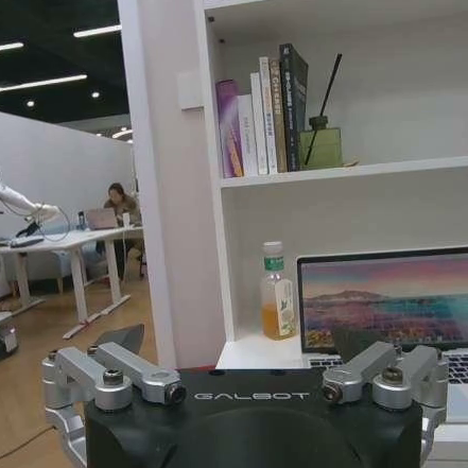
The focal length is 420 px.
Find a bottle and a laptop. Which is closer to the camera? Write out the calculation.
Bottle: pixel (275, 287), depth ≈ 85.3 cm
Laptop: pixel (99, 218), depth ≈ 483.3 cm
Compare the depths: 85.3 < 483.3
Answer: bottle
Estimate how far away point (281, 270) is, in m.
0.871
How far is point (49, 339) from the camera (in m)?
3.277
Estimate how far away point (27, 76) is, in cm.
601.0
